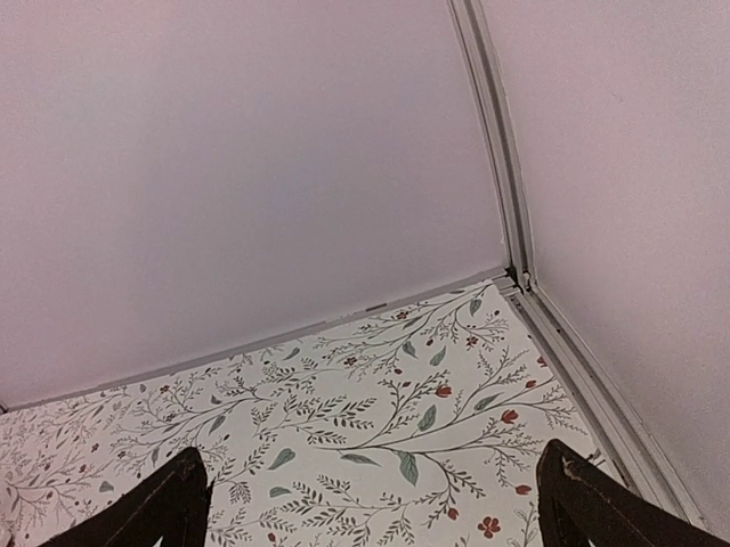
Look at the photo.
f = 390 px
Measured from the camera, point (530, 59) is 31.5 cm away.
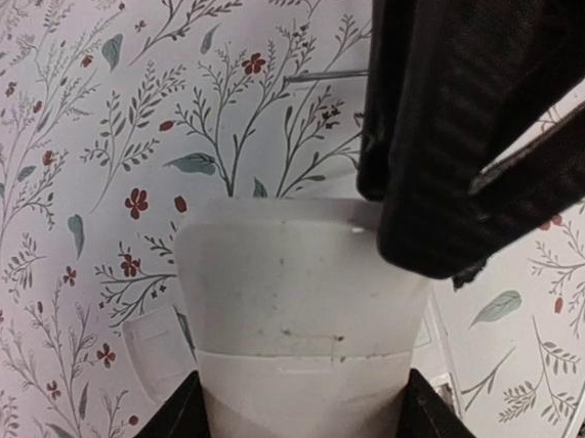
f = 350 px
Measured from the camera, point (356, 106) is 17.5 cm away.
